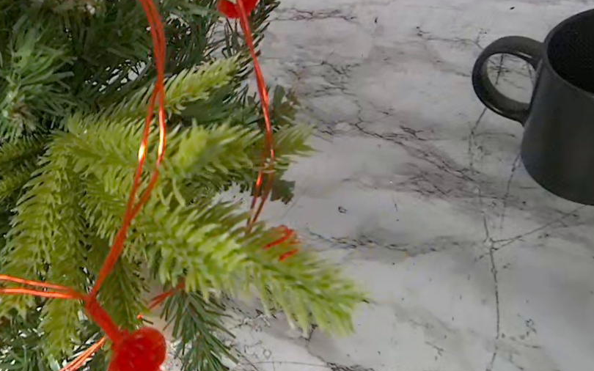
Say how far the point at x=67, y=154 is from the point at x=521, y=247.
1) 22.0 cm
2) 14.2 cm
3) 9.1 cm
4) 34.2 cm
4
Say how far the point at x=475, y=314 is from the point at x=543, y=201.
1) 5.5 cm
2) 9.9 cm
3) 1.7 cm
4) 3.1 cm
2
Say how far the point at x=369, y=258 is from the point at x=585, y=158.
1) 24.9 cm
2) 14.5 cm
2
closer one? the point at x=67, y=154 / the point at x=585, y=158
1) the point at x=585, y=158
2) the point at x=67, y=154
2
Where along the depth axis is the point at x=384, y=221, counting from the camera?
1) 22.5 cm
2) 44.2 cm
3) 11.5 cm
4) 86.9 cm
2
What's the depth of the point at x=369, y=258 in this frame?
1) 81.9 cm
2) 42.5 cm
2
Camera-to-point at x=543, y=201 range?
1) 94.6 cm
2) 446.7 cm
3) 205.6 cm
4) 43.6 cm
4
